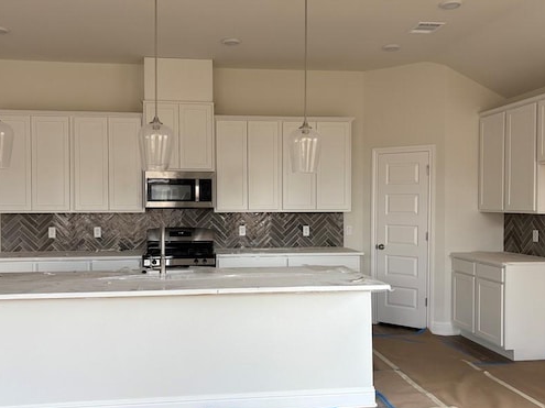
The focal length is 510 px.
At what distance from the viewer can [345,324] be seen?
3488 millimetres

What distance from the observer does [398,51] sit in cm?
515

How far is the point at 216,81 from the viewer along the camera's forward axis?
19.0ft

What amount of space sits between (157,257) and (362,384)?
2.43 meters

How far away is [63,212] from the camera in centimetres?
537

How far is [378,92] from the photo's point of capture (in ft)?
19.2

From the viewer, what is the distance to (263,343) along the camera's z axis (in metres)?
3.39

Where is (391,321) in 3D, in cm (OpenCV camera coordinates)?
(133, 132, 571)

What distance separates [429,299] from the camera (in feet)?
18.0

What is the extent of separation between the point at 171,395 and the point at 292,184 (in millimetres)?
2845

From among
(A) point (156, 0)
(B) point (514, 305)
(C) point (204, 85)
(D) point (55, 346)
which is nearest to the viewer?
(D) point (55, 346)

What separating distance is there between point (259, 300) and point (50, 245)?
124 inches

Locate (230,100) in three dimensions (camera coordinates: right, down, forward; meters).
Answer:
(-0.48, -1.18, 5.82)

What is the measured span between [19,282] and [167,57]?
2.90 meters

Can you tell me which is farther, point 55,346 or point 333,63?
point 333,63

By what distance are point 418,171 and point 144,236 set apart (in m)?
3.10

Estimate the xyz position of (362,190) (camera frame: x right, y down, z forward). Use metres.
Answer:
(1.05, -0.15, 5.96)

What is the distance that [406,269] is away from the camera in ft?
18.5

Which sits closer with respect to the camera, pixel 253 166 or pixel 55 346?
pixel 55 346

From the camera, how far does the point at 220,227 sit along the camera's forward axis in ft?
18.8

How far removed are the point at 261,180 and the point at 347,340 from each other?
8.01 feet

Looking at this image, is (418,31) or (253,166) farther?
(253,166)

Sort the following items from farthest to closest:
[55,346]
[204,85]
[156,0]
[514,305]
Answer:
[204,85] → [514,305] → [156,0] → [55,346]
